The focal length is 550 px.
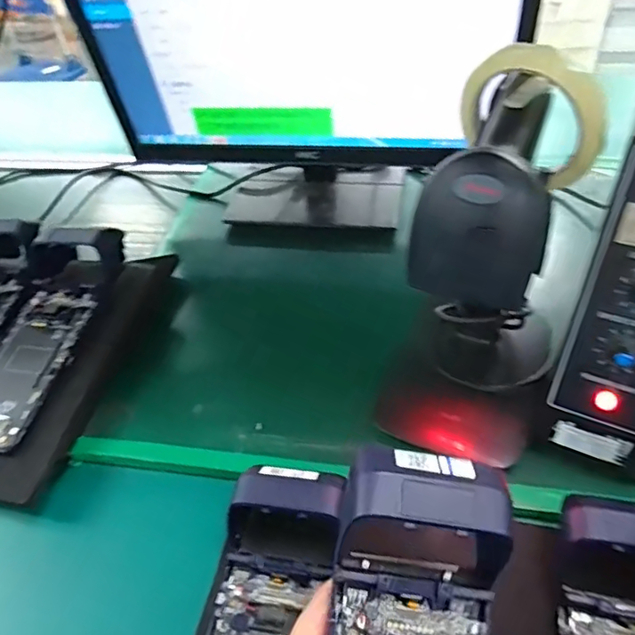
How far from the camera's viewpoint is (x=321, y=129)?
1.973 ft

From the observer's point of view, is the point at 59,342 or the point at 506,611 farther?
the point at 59,342

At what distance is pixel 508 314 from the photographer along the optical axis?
0.456 m

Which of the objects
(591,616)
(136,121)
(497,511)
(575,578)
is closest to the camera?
(497,511)

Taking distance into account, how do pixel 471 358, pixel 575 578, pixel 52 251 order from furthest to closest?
pixel 52 251
pixel 471 358
pixel 575 578

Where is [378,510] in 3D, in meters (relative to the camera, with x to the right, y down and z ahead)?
(0.029, 0.091, 0.263)

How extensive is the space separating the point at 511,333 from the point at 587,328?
0.120 m

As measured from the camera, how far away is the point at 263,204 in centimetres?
71.7

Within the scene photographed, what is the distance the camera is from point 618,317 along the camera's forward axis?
35.0 cm

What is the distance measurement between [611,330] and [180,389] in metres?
0.351

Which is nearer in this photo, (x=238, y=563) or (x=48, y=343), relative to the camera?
(x=238, y=563)

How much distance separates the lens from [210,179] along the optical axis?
76.0 cm

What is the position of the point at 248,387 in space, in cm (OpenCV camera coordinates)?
(-6.3, 6.4, 50.6)

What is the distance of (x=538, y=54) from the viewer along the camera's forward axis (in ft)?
1.128

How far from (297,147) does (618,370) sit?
1.371ft

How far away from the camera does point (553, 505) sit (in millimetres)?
382

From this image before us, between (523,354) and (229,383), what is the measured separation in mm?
260

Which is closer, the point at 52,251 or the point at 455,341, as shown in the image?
the point at 455,341

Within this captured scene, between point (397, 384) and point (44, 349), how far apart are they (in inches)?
12.28

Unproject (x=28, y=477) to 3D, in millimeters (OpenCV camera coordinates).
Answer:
(-223, 123, 427)

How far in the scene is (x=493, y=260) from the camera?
282 millimetres

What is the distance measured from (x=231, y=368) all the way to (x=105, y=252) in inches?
6.42

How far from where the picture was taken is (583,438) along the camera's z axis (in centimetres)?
38.6
